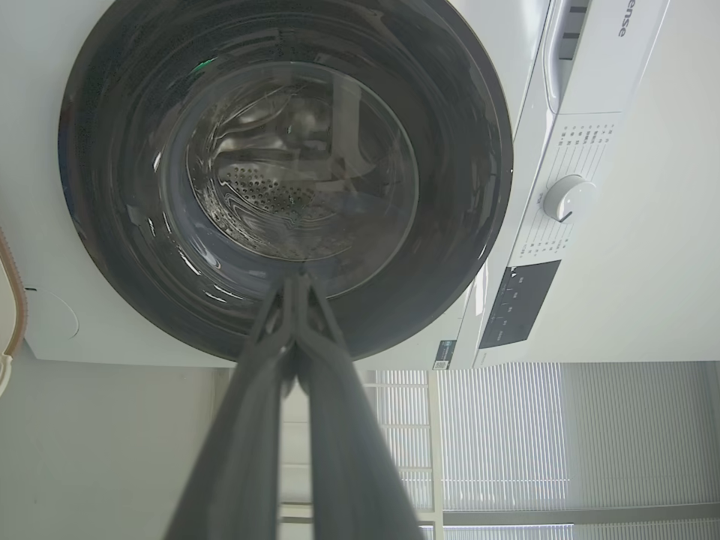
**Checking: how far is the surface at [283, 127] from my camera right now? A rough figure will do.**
Maybe 43 cm.

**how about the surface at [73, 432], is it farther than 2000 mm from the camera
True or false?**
False.

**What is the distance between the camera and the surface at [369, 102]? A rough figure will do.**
40 cm.

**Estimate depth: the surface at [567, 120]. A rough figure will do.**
About 43 cm from the camera.

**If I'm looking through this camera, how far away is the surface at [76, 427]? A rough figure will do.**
Around 71 cm.

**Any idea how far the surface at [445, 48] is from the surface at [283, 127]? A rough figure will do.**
About 19 cm.

